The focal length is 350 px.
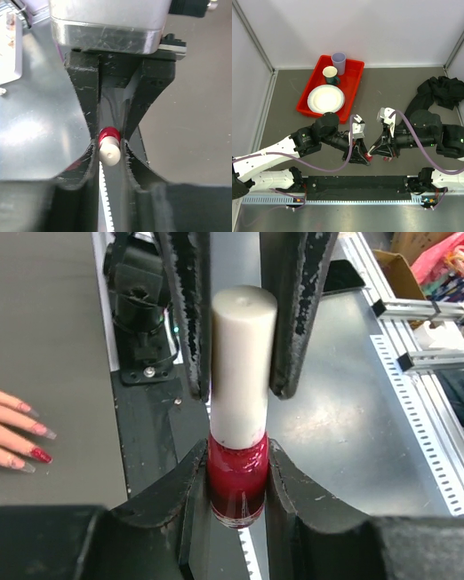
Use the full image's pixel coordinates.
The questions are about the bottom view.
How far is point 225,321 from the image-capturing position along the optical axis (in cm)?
7.3

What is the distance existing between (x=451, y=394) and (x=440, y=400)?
0.117 m

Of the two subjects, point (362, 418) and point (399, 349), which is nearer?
point (362, 418)

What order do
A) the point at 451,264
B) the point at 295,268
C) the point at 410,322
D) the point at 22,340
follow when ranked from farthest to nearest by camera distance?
1. the point at 451,264
2. the point at 410,322
3. the point at 22,340
4. the point at 295,268

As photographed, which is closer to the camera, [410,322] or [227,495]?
[227,495]

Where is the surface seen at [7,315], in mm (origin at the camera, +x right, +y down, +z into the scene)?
(-272, -110, 418)

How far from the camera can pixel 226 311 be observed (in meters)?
0.073

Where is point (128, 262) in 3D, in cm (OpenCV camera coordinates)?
(-10.3, -14.3, 34.4)

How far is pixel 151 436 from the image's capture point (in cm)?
41.5

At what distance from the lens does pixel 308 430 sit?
1.647 ft

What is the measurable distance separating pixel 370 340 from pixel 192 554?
2.099ft

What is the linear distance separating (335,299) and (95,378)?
0.468 meters

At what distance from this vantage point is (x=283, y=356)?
80mm

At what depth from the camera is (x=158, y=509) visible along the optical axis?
78 millimetres

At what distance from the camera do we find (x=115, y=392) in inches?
16.71

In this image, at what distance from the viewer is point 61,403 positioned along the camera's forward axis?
1.301ft

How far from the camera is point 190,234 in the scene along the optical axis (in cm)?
6.1

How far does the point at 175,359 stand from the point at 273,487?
39.4 centimetres

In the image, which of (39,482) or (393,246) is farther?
(393,246)

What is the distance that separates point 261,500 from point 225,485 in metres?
0.017

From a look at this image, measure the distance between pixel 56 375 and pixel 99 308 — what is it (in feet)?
0.385

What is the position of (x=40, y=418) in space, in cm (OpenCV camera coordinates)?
(-21.0, 1.4, 38.1)

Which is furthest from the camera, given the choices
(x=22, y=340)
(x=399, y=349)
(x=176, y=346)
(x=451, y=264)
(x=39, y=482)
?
(x=451, y=264)
